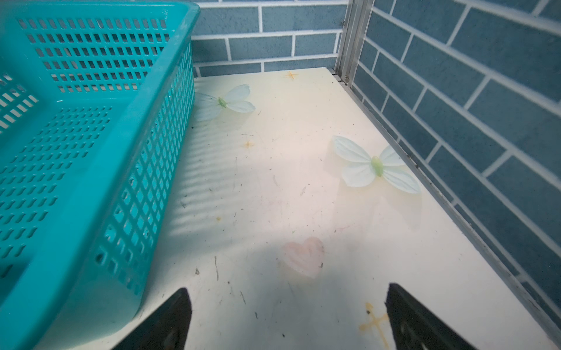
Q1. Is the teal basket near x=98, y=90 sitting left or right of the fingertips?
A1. left

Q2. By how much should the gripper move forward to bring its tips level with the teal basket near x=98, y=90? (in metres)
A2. roughly 0.257 m

